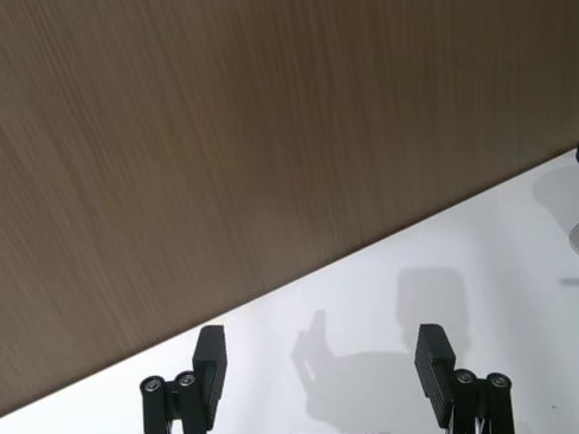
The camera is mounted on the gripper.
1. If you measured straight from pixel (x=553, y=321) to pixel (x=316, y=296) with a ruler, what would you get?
17.7 centimeters
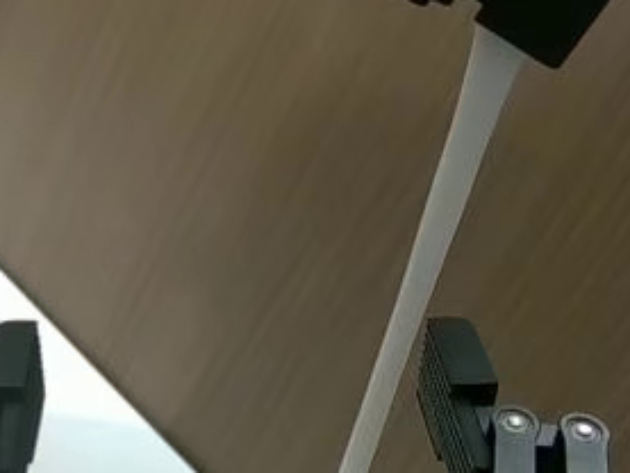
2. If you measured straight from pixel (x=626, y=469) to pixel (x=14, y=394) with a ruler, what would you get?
30.6 centimeters
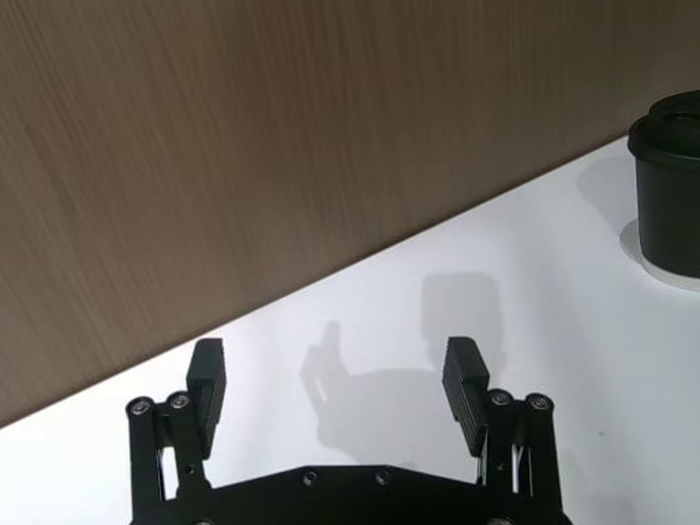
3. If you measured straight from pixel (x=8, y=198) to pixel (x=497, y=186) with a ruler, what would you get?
38.9 centimeters
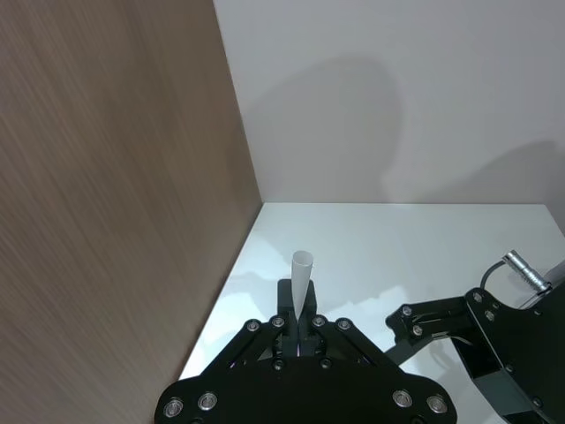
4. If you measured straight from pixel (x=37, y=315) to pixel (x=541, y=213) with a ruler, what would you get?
69.5 centimeters
